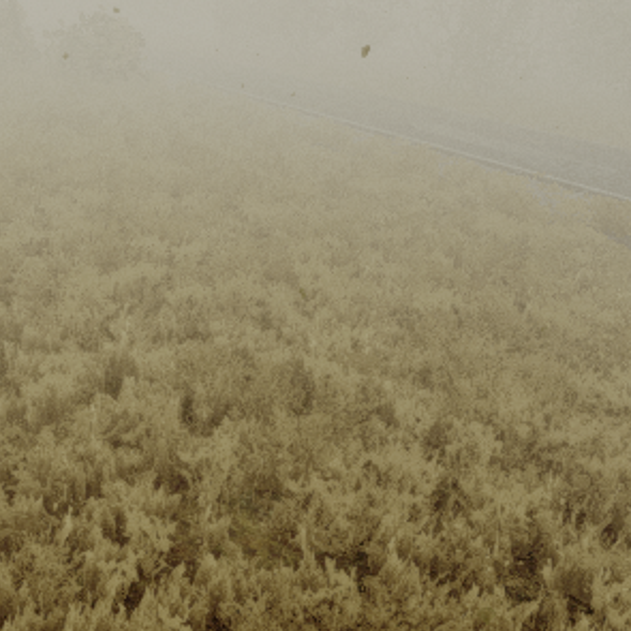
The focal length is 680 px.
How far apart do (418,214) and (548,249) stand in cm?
208

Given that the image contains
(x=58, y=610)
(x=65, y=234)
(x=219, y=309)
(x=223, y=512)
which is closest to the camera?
(x=58, y=610)

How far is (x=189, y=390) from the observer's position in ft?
21.4

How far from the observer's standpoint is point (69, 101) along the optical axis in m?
18.1

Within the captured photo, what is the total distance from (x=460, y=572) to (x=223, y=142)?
1281cm

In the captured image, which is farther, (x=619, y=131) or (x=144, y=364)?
(x=619, y=131)

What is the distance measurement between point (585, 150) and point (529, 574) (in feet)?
58.4

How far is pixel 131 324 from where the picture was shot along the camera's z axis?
22.7ft

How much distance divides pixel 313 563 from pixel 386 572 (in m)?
0.48

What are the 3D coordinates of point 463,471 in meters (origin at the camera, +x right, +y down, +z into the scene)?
(1.11, 1.19, 6.09)

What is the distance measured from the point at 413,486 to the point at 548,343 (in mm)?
3458

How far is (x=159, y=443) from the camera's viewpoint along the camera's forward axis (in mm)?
5361

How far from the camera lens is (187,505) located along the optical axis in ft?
17.7

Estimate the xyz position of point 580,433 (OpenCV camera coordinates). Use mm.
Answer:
(2089, 885, 6305)

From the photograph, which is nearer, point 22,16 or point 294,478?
point 294,478

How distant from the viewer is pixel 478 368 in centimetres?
679

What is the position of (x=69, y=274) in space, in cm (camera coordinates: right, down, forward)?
(-283, -46, 753)

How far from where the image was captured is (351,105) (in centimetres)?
2419

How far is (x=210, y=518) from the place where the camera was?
5.33 metres

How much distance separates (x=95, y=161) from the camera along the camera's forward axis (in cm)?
1188

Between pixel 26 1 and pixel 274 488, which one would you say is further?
pixel 26 1

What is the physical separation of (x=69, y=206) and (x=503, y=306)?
6521mm

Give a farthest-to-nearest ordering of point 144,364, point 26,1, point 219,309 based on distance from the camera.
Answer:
point 26,1
point 219,309
point 144,364
